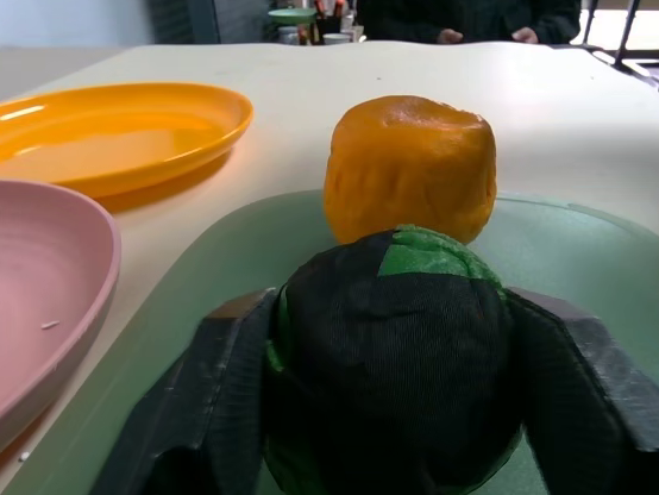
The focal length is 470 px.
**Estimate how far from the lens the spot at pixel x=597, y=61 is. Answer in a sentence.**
I'd say 53.1 centimetres.

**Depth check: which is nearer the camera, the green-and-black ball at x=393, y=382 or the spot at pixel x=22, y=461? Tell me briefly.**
The green-and-black ball at x=393, y=382, by the look of it.

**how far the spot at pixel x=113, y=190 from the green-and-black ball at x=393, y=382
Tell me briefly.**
20.9 centimetres or so.

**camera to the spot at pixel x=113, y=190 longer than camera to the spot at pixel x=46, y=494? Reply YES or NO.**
YES

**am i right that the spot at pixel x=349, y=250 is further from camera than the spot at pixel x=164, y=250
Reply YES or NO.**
NO

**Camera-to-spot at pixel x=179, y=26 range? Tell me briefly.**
Approximately 112.3 centimetres.

